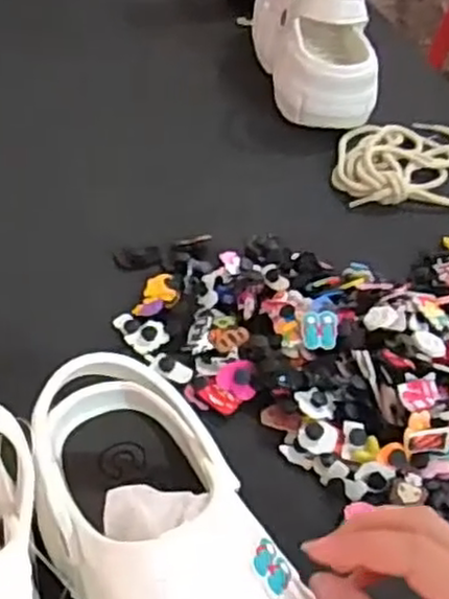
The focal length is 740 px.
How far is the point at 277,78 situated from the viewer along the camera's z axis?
740 millimetres

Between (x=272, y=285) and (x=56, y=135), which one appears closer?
(x=272, y=285)

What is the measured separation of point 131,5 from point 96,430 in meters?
0.659

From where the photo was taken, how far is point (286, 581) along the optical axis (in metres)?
0.313

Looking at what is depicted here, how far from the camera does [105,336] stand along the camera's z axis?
0.520 m

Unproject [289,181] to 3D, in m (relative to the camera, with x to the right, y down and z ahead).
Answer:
(0.059, -0.103, 0.671)

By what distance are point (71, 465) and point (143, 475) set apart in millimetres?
38

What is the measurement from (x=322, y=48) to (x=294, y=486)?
49.7cm

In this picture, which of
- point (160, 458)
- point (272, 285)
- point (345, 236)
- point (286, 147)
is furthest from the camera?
point (286, 147)

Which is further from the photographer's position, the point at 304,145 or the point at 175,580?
the point at 304,145

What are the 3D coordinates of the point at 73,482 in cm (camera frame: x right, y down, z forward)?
(-7.8, 9.5, 37.2)

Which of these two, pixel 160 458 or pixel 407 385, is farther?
pixel 407 385

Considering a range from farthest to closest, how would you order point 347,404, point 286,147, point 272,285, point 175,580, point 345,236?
point 286,147, point 345,236, point 272,285, point 347,404, point 175,580

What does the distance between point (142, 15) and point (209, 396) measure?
0.572 metres

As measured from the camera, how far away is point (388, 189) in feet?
2.096

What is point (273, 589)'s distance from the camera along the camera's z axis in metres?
0.301

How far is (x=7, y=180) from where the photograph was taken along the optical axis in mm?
673

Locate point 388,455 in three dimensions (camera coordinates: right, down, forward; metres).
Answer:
(0.101, 0.096, 0.441)

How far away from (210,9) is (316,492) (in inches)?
25.79

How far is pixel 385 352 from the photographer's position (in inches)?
18.70

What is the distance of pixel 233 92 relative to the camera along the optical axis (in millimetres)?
766

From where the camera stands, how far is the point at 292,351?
49.2cm
